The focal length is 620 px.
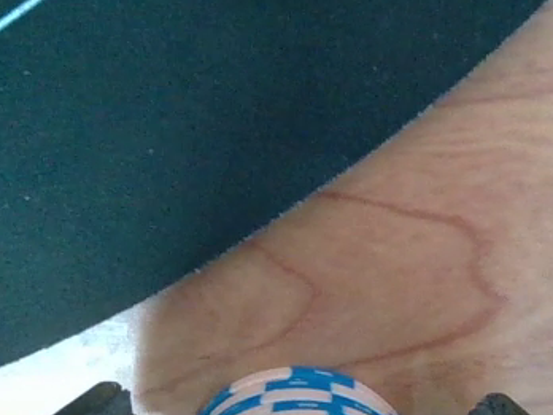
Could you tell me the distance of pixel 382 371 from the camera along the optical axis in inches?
3.90

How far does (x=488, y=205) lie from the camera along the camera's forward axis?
9.1 centimetres

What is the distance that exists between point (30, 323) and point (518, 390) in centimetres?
7.8

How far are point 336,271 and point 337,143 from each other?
0.79 inches

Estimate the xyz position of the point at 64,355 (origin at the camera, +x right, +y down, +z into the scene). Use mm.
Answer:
(-35, 24, 103)

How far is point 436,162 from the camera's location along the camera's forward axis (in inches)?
3.55

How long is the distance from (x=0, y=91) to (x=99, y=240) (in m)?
0.03

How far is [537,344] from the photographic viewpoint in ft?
0.31

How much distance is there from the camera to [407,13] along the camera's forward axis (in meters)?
0.08

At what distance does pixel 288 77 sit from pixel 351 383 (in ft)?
0.16

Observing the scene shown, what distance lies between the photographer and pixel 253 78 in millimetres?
88

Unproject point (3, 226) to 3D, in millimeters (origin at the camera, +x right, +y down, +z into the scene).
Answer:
(-42, 3, 96)

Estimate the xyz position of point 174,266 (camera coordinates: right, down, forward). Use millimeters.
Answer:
(-15, 9, 95)

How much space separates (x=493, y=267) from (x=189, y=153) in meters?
0.05

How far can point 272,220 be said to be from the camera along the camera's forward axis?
0.09m

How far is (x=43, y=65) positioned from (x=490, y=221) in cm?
6.9

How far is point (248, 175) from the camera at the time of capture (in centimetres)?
9.1

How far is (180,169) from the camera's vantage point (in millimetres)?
92
